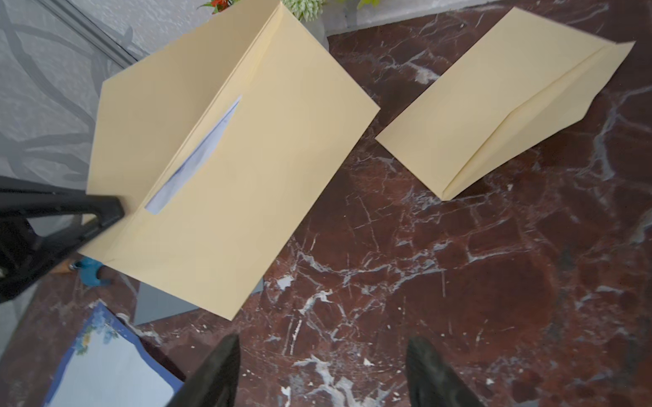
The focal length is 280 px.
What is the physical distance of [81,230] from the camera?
0.191m

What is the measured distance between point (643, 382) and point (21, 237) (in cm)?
42.2

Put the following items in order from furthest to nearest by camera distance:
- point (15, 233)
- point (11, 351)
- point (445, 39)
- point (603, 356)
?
point (11, 351), point (445, 39), point (603, 356), point (15, 233)

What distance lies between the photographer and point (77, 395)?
1.316 ft

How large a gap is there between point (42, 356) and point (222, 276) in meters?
0.475

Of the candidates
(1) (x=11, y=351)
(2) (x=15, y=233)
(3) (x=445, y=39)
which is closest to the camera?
(2) (x=15, y=233)

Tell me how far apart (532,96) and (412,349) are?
31.3 centimetres

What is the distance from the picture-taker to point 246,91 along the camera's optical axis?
0.190 m

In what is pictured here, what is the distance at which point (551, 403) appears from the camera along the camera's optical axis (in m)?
0.215

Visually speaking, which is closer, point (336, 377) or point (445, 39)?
point (336, 377)

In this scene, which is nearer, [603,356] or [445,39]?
[603,356]

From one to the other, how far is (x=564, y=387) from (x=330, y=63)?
282 millimetres

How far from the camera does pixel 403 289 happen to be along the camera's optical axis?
0.920ft

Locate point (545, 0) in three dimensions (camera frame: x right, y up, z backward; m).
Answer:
(0.256, 0.222, -0.321)

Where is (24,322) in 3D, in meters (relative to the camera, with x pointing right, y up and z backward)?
(-0.559, -0.205, -0.524)

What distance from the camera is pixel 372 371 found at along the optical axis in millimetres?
268

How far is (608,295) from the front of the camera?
221 millimetres

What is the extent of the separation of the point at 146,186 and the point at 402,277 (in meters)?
0.234

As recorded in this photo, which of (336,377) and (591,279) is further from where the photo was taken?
(336,377)

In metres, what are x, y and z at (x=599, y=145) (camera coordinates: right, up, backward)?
(0.246, 0.050, -0.255)

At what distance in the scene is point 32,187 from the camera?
17.5cm

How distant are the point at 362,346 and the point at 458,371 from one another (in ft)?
0.272

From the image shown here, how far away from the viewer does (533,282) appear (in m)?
0.242
